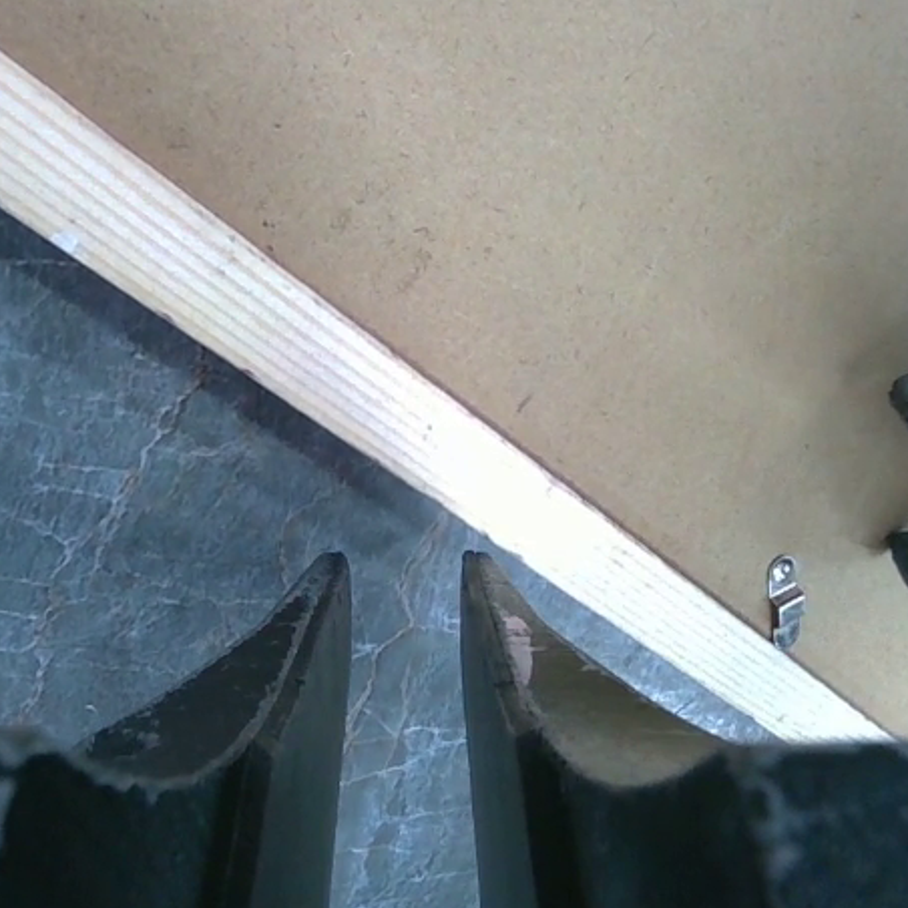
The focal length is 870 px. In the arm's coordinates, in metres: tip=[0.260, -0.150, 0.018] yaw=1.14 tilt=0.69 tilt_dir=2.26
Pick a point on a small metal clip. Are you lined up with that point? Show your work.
Small metal clip: pixel (786, 595)
Where the gripper would land, going straight down: (379, 546)
Error right in the picture ≈ 0.091 m
Error up in the picture ≈ -0.022 m
Picture right, in the arm's axes = (cos(yaw), sin(yaw)) = (cos(1.14), sin(1.14)) = (0.418, 0.909)
Picture up, in the arm's axes = (-sin(yaw), cos(yaw)) = (-0.909, 0.418)
Move = error right × picture right + error up × picture up = 0.091 × (0.418, 0.909) + (-0.022) × (-0.909, 0.418) = (0.058, 0.074) m
Target = tip + move = (0.260, -0.150) + (0.058, 0.074) = (0.318, -0.076) m
Length of the move = √(0.058² + 0.074²) = 0.094 m
Lined up (within 0.02 m)? 0.094 ≥ 0.02, so no
